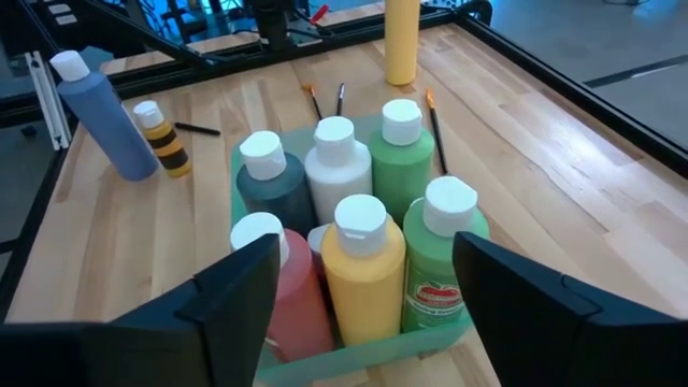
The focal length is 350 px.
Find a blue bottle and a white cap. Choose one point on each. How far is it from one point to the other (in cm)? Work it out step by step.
Blue bottle: at (84, 87), depth ≈ 37.2 cm
White cap: at (261, 149), depth ≈ 22.8 cm
Difference in the image plane ≈ 24.0 cm
Depth difference = 37.2 − 22.8 = 14.4 cm
Straight-line distance = √(difference in the image plane² + depth difference²) = √(24.0² + 14.4²) = 28.0 cm
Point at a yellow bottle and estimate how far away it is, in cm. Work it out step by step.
Pixel: (363, 246)
Edge pixels: (327, 276), (404, 258)
Span in the image = √((404 − 327)² + (276 − 258)²) = 79 px
Real span ≈ 4.4 cm
Distance = focal length × real span / span in the image = 350 × 4.4 / 79 = 19.5 cm
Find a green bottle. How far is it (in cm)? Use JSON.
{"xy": [443, 214], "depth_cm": 18.2}
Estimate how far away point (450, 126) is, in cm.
48.5
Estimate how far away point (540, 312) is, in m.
0.070
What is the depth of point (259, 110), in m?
0.558
